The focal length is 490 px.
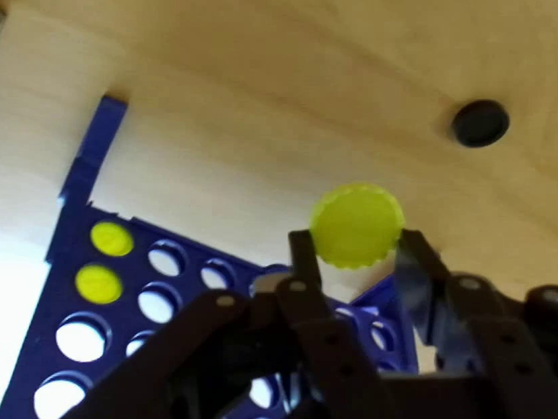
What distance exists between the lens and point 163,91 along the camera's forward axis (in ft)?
0.94

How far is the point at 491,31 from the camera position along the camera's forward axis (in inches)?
10.20

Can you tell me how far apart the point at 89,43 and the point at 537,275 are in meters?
0.38

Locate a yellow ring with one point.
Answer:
(357, 226)

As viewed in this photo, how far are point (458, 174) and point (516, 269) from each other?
128 mm

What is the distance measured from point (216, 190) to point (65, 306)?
13.5 centimetres

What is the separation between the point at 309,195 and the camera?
13.81 inches

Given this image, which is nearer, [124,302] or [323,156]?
[124,302]

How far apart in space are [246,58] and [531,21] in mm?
149

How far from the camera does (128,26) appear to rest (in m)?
0.26

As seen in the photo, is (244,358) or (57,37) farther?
(57,37)

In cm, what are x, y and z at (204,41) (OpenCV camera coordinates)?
(-4.0, -9.1, 26.4)

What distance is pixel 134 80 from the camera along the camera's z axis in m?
0.28

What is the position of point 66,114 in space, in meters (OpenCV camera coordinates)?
(-0.130, -0.058, 0.299)

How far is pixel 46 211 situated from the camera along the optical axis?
36.5 cm

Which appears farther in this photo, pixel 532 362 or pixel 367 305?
pixel 367 305

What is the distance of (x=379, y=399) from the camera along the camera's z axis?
79mm

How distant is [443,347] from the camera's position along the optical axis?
0.429 ft
